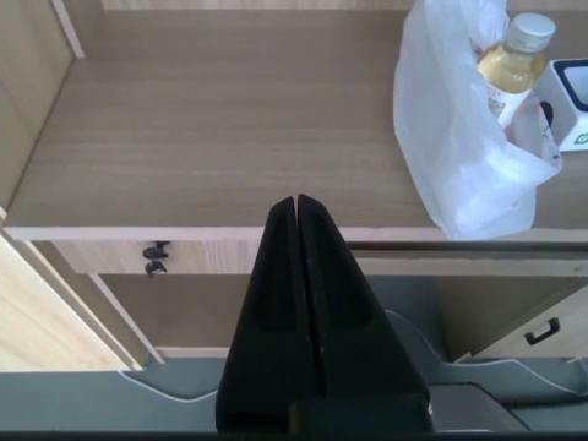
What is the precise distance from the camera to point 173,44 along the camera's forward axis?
0.684 meters

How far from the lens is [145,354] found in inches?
41.29

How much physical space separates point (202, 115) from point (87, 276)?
13.48 inches

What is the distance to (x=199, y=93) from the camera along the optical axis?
0.613 m

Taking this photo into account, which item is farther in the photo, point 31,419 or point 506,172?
point 31,419

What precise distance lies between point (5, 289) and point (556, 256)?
2.756 ft

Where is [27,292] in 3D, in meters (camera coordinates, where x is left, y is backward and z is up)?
(0.431, -0.611, -0.116)

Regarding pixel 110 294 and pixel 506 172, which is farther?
pixel 110 294

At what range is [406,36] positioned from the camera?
0.614 m

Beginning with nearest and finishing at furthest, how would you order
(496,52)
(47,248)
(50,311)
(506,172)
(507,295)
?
(506,172) → (496,52) → (47,248) → (50,311) → (507,295)

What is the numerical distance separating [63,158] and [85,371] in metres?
0.791

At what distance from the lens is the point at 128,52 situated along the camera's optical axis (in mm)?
663

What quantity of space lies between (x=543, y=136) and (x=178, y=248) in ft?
1.599

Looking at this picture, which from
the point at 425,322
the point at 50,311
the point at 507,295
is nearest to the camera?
the point at 50,311

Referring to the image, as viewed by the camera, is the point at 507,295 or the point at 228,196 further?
the point at 507,295

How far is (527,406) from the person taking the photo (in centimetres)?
111.1

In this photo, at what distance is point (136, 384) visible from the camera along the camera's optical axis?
1057mm

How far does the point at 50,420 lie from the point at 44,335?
1.224 ft

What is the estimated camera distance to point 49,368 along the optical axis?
1.002 metres

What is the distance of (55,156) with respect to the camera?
1.711ft

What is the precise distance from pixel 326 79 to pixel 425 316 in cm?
83.6

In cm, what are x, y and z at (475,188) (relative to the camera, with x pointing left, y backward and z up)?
(-17.9, -42.7, 3.2)

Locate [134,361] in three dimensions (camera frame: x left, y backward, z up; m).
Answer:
(0.414, -1.001, -0.365)
